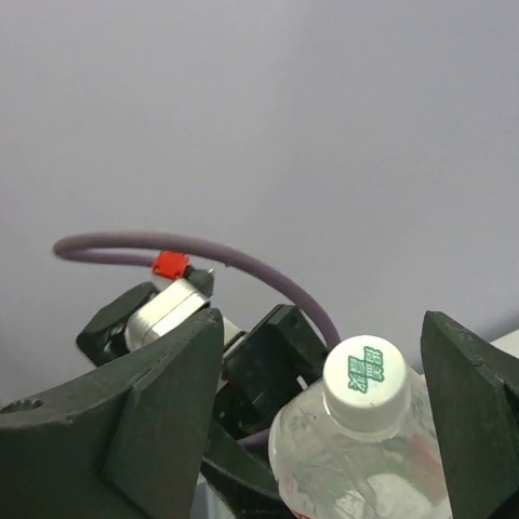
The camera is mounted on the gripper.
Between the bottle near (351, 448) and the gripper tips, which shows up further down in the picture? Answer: the bottle near (351, 448)
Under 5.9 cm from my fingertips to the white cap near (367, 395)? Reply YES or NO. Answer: YES
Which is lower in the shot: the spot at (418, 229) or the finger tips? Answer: the finger tips
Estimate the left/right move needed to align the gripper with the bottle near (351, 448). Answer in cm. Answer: 1.1 cm right
